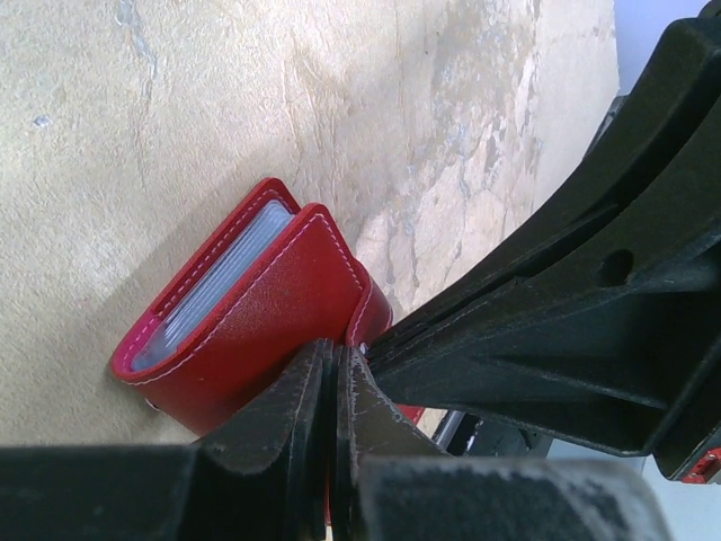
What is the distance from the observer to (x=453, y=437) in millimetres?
300

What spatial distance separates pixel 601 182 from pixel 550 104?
0.27 metres

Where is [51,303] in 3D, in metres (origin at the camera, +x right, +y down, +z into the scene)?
(-0.076, 0.008, 0.117)

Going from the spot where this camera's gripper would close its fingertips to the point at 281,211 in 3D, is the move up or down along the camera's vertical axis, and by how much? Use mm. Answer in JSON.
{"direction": "up", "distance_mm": 45}

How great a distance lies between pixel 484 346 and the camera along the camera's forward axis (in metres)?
0.13

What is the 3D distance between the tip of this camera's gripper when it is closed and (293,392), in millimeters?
48

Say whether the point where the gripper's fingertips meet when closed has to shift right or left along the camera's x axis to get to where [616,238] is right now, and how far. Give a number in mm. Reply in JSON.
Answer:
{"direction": "right", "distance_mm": 62}

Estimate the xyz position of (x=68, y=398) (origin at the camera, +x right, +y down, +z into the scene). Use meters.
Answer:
(-0.075, 0.033, 0.122)

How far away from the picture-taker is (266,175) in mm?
164

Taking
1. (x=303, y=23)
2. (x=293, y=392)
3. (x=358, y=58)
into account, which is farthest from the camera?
(x=358, y=58)

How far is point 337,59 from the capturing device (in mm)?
183

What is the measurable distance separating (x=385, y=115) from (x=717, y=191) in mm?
143

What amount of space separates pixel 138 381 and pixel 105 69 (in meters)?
0.08

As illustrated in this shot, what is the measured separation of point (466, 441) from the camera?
0.30 metres

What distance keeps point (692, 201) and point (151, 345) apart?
131 millimetres

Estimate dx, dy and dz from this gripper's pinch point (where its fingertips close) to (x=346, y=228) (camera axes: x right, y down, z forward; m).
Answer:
(0.002, -0.042, 0.049)

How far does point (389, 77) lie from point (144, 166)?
0.384 ft

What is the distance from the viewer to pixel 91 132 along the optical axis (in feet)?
0.40

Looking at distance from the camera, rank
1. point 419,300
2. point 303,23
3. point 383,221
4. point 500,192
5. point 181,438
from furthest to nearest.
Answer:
point 500,192
point 419,300
point 383,221
point 303,23
point 181,438

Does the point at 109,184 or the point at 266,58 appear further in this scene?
the point at 266,58

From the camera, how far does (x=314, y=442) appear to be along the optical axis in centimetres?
8.7

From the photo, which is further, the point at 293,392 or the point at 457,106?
the point at 457,106

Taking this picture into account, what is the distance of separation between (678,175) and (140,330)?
133 millimetres

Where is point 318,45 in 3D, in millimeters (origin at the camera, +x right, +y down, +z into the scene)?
(-15, -81, 175)

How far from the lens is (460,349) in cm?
12.7

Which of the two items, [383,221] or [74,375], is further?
[383,221]

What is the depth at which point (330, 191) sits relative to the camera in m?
0.19
